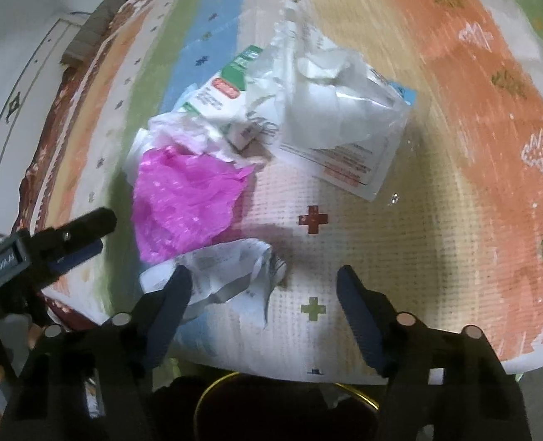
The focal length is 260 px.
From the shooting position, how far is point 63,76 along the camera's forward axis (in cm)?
70.2

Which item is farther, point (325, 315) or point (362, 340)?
point (325, 315)

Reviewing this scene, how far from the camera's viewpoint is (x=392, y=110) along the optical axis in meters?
0.136

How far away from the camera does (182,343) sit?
0.669 ft

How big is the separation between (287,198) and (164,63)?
33.2cm

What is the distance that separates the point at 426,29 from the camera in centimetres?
16.3

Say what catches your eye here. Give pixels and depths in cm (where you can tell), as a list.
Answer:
- crumpled paper receipt (229, 271): 14.1 cm
- gold-rimmed dark bin (287, 425)

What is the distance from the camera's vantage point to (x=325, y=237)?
0.544 feet

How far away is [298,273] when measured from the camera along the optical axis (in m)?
0.168

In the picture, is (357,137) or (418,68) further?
(418,68)

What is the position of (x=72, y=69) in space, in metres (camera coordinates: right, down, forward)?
(-0.841, -0.624, 0.687)

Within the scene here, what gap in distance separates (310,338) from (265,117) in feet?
0.528

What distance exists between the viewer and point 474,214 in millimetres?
127

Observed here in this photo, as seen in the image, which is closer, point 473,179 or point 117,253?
point 473,179

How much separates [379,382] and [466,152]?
0.172 meters

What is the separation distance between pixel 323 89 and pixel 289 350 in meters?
0.170

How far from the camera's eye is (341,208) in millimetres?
165

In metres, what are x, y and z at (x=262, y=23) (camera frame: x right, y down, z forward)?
(-0.010, -0.247, 0.253)
